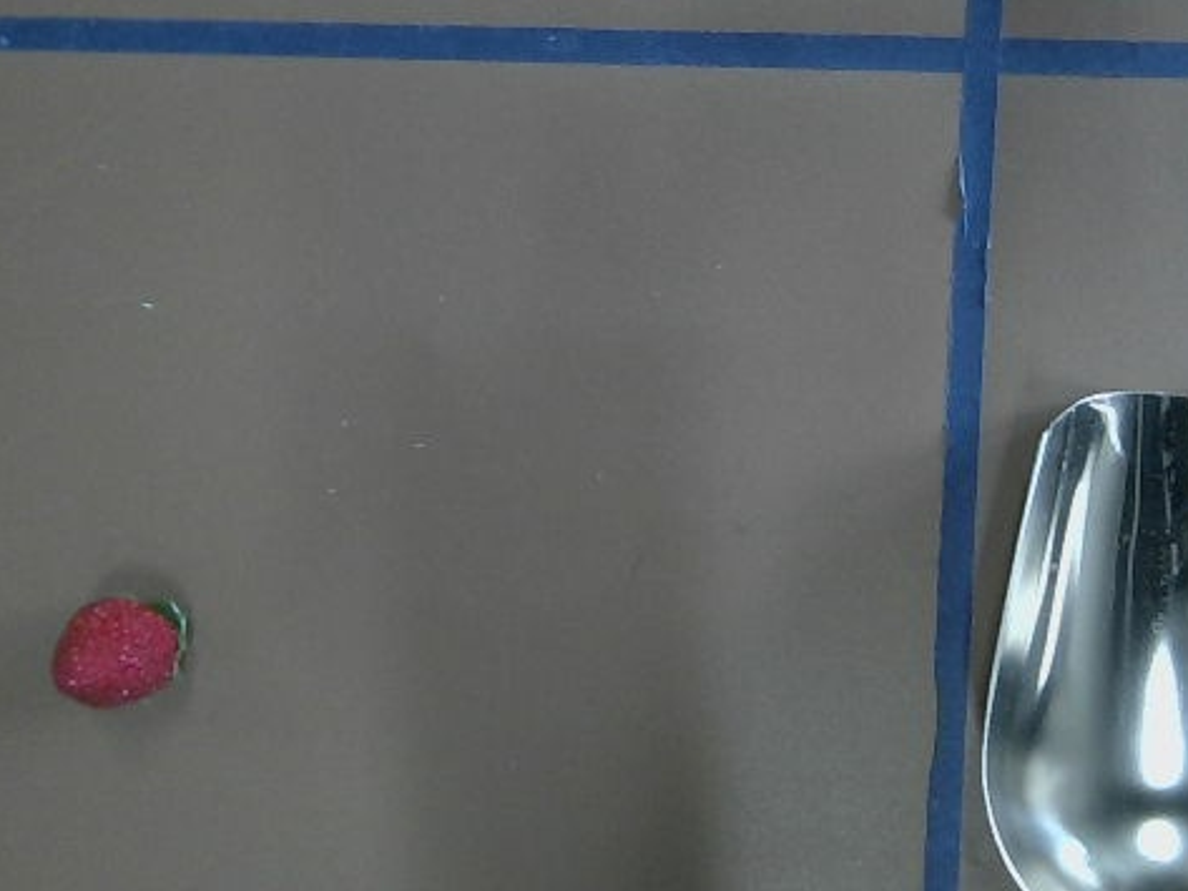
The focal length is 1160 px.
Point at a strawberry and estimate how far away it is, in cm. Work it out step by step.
Pixel: (119, 648)
Edges: (120, 596), (120, 706)
Span in the image = 706 - 596 = 110 px
True span ≈ 3.1 cm
Depth = focal length · true span / span in the image = 1160 · 3.1 / 110 = 32.7 cm
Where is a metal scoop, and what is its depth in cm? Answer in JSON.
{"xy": [1174, 696], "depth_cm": 31.3}
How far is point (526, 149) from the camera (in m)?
0.338
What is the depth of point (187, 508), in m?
0.347
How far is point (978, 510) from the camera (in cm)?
33.7
